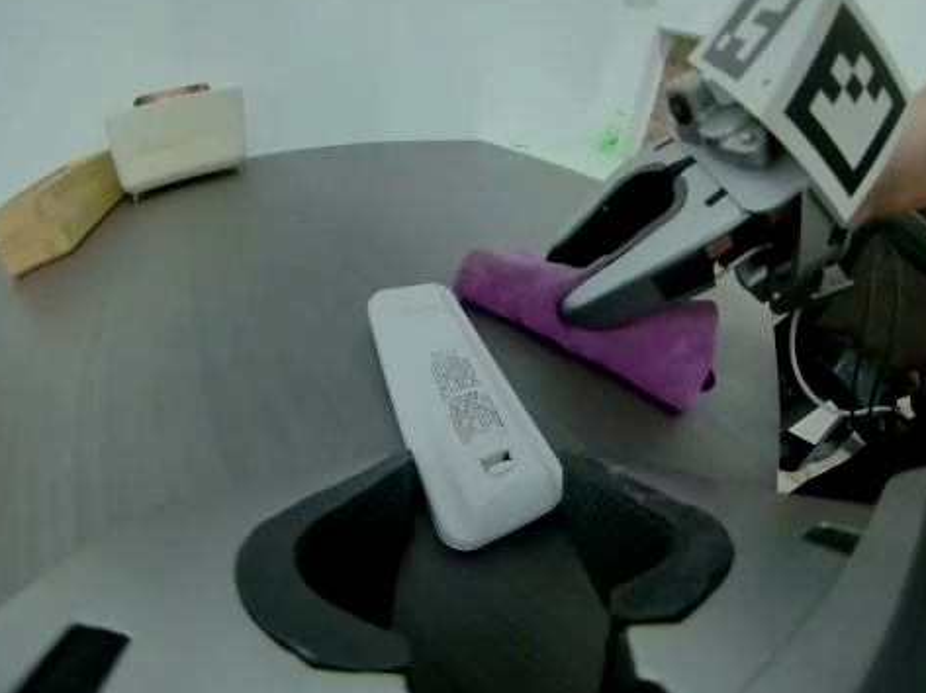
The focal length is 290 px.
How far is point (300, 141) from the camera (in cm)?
49.8
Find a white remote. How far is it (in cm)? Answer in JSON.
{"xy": [488, 468], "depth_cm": 8.9}
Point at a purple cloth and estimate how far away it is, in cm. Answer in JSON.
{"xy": [666, 349], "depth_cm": 13.7}
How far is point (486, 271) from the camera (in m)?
0.178
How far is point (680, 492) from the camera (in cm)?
11.1
